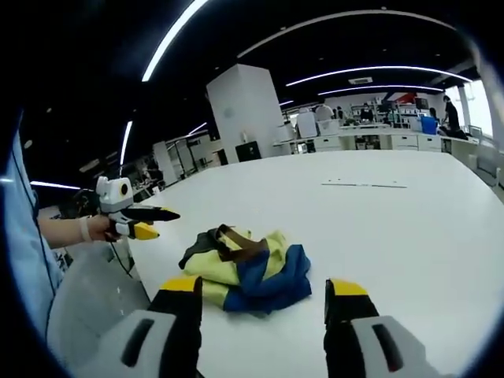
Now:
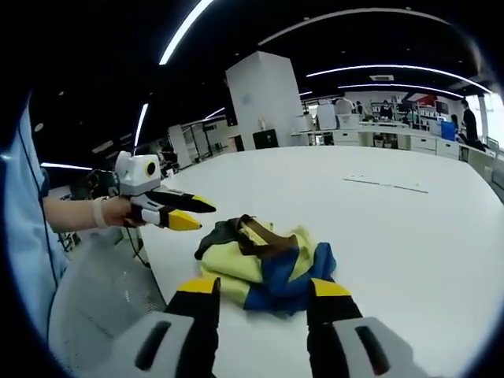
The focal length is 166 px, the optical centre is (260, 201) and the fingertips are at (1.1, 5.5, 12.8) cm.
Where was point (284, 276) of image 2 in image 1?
[255, 277]
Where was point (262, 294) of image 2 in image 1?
[240, 295]
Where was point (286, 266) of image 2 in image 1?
[257, 267]
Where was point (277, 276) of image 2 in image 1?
[250, 276]
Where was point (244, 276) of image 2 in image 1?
[223, 280]
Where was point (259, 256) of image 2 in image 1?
[234, 260]
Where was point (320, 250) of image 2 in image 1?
[292, 251]
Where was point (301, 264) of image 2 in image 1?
[274, 266]
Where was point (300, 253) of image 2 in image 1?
[271, 255]
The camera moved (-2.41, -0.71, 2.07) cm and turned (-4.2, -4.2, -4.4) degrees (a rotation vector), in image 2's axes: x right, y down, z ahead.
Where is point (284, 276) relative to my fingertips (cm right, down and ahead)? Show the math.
Same point in image 1: (255, 277)
Lens distortion: too large to triangulate
Depth by eye ≈ 17.6 cm
Right of the camera ≈ 2.6 cm
Down from the camera ≈ 8.6 cm
Offset = (right, down, depth) - fingertips = (2.6, 8.6, 17.6) - (1.1, 5.5, 12.8) = (1.5, 3.1, 4.8) cm
Would the fingertips close on that exact spot? no
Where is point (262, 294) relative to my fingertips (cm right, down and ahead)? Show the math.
Same point in image 1: (240, 295)
Lens distortion: too large to triangulate
Depth by eye ≈ 18.0 cm
Right of the camera ≈ 0.2 cm
Down from the camera ≈ 11.2 cm
Offset = (right, down, depth) - fingertips = (0.2, 11.2, 18.0) - (1.1, 5.5, 12.8) = (-0.9, 5.7, 5.2) cm
Would the fingertips close on that exact spot? no
